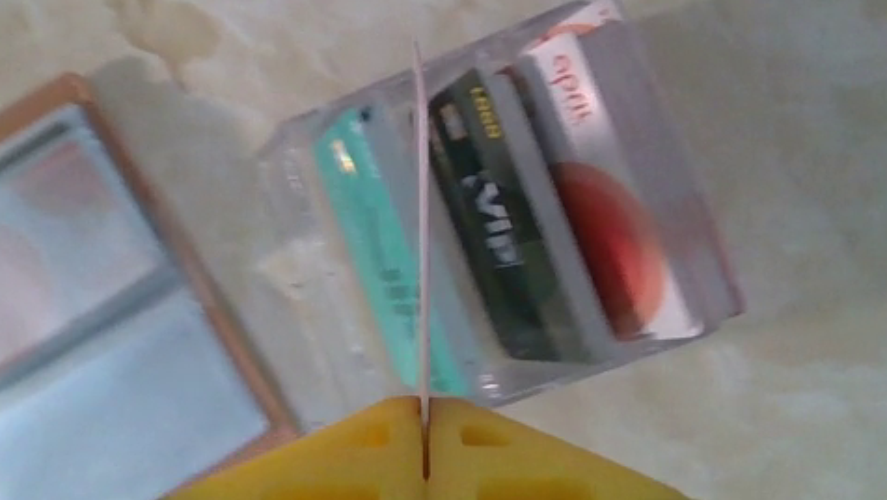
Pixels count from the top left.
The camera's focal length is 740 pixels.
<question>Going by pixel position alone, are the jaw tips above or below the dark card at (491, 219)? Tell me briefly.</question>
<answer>The jaw tips appear below the dark card at (491, 219) in the picture.</answer>
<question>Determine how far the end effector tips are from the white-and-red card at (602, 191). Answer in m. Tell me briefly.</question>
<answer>Something like 0.12m.</answer>
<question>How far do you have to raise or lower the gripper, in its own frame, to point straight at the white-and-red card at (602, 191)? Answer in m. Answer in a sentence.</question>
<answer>Move the gripper 0.02m down.</answer>
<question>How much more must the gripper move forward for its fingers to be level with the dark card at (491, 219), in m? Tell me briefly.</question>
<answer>Still 0.13m.</answer>
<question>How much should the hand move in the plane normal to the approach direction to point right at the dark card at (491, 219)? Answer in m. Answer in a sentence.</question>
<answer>The gripper should go 0.02m right and 0.04m down.</answer>
